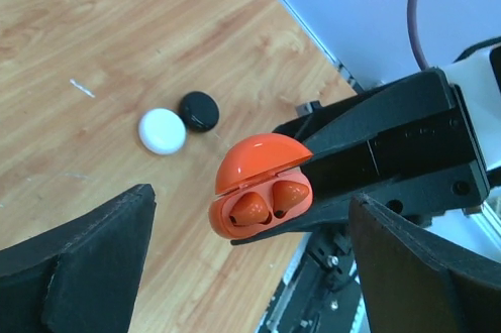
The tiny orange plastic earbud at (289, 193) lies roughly 3.3 centimetres from the fingertips.
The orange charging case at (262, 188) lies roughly 2.5 centimetres from the fingertips.
